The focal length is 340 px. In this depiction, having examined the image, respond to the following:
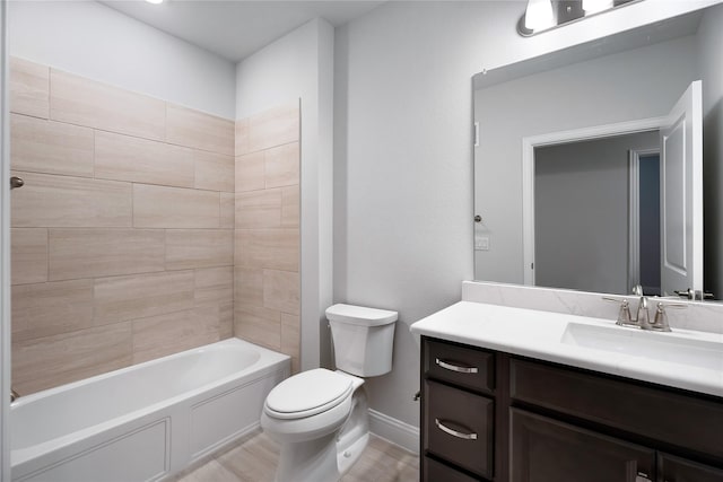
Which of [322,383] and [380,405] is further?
[380,405]

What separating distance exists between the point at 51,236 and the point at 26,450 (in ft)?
3.49

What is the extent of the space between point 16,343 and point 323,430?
5.54 ft

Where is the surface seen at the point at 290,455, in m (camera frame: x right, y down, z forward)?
(-0.33, 1.01, 1.59)

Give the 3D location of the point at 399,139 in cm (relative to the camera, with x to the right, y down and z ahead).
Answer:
(22, -60, 201)

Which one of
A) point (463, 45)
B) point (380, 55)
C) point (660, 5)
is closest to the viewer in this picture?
point (660, 5)

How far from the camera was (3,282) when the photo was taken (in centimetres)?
113

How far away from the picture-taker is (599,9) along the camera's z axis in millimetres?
1410

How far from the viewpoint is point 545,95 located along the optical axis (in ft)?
5.15

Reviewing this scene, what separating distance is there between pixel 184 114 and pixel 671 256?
9.54 feet

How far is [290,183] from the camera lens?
93.6 inches

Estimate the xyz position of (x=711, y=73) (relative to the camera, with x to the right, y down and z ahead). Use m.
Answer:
(1.25, -0.60, 1.21)

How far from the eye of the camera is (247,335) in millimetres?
2693

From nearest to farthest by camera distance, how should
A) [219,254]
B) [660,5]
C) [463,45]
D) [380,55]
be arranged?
[660,5] → [463,45] → [380,55] → [219,254]

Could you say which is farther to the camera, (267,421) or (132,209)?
(132,209)

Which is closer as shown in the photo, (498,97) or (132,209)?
(498,97)

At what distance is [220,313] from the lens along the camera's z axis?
2713mm

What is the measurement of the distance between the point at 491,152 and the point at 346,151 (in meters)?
0.95

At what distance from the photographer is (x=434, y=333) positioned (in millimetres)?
1225

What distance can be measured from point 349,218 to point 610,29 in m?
1.57

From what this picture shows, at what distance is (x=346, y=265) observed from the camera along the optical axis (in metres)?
2.27

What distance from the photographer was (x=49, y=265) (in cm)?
188

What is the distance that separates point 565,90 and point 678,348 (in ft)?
3.63
